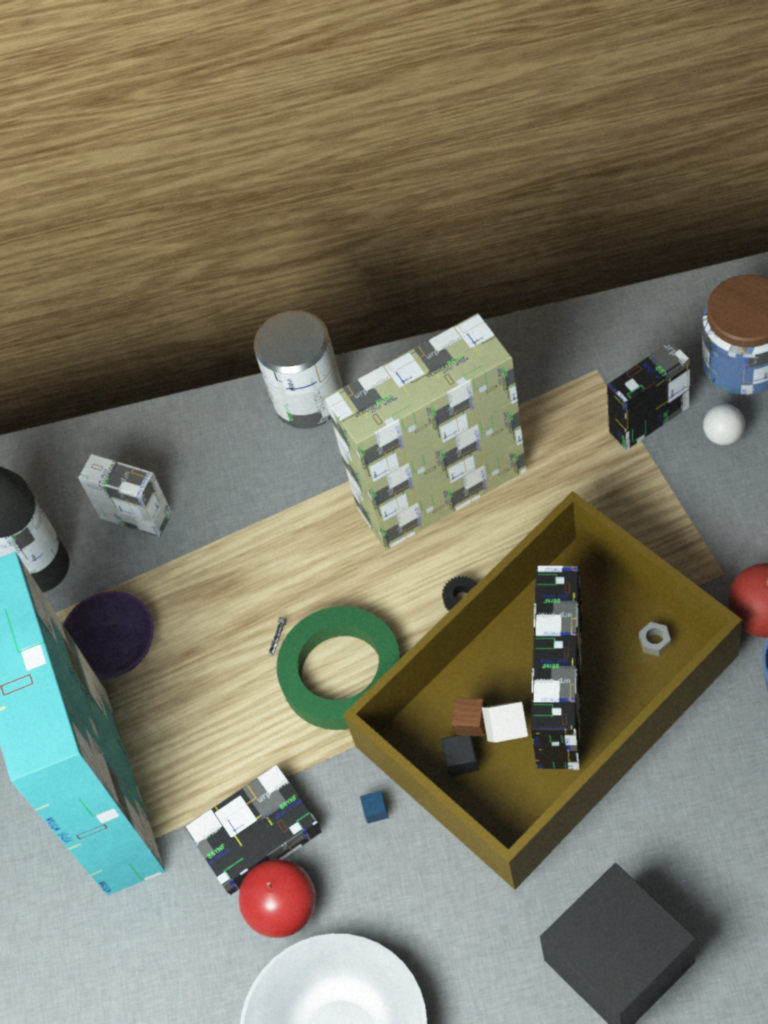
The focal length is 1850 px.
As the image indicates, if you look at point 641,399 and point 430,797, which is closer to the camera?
point 430,797

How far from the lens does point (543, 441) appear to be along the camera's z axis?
1830 mm

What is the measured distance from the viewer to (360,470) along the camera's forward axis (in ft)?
5.498

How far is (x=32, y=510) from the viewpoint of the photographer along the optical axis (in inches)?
67.93

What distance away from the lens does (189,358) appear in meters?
2.238

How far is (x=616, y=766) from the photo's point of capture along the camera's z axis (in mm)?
1613

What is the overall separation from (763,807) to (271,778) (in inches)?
17.15

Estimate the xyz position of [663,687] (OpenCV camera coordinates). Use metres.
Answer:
(0.254, 0.160, 1.682)

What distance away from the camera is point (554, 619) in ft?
5.340

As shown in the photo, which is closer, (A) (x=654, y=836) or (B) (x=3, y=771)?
(A) (x=654, y=836)

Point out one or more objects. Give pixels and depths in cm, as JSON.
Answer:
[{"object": "can", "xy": [298, 367], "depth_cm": 178.0}, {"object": "bowl", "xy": [111, 632], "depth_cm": 178.3}]

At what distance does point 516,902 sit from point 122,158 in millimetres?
864

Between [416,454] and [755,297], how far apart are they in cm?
36.8

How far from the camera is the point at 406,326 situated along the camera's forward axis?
2.268 m

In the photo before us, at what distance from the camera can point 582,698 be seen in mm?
1687

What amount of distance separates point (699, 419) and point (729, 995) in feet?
1.859

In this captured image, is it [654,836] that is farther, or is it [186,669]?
[186,669]

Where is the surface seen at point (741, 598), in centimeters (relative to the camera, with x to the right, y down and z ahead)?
(32.1, 7.8, 166.1)
